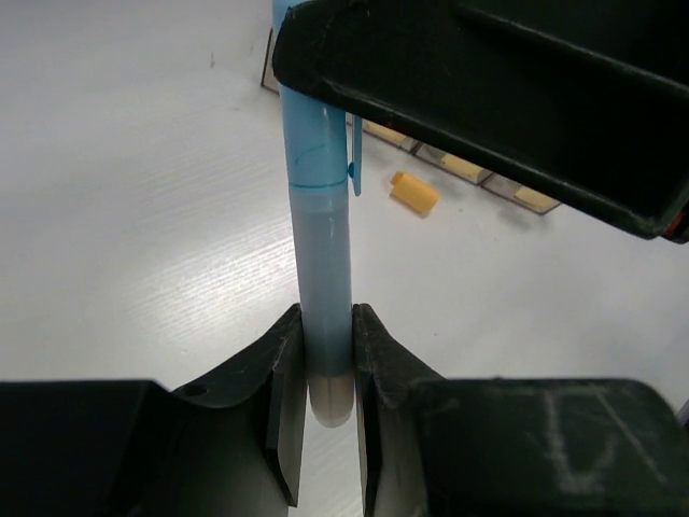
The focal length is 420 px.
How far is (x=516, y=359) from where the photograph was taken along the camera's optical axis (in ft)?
1.22

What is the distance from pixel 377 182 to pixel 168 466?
0.37 meters

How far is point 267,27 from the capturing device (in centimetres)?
41.2

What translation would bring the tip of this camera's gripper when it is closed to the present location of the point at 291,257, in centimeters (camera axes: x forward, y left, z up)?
(18.5, 3.9, 2.1)

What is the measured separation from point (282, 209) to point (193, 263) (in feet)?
0.28

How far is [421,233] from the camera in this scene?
0.38 meters

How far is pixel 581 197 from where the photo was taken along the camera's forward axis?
0.276 ft

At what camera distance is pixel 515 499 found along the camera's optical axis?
0.03 meters

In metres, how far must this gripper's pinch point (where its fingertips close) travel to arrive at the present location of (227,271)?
0.18

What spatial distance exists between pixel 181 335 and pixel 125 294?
0.05 meters

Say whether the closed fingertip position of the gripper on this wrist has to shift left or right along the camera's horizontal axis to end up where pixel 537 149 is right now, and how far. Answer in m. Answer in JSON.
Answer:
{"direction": "right", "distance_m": 0.044}

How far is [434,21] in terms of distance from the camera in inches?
3.03

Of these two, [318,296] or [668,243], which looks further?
[668,243]

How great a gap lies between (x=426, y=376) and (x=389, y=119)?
2.00 inches

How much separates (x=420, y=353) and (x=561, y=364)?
145 mm

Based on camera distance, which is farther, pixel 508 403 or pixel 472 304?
pixel 472 304

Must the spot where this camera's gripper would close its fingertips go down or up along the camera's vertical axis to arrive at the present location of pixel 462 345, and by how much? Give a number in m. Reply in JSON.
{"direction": "down", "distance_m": 0.052}

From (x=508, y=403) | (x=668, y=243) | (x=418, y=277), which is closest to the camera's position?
(x=508, y=403)

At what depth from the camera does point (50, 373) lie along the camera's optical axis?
25.5 centimetres

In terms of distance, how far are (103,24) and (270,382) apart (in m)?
0.40

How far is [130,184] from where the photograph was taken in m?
0.31

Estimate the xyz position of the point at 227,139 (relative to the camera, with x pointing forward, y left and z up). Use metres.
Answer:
(0.354, 0.101, 0.105)

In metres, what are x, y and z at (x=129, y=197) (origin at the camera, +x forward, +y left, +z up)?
(0.309, 0.161, 0.049)

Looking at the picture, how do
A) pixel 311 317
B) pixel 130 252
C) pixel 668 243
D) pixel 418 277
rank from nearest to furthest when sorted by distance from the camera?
pixel 311 317 → pixel 130 252 → pixel 418 277 → pixel 668 243

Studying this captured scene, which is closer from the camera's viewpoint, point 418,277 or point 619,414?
point 619,414

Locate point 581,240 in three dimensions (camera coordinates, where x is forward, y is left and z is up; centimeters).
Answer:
(45.2, -25.3, 2.6)

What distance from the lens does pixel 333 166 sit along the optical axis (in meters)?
0.10
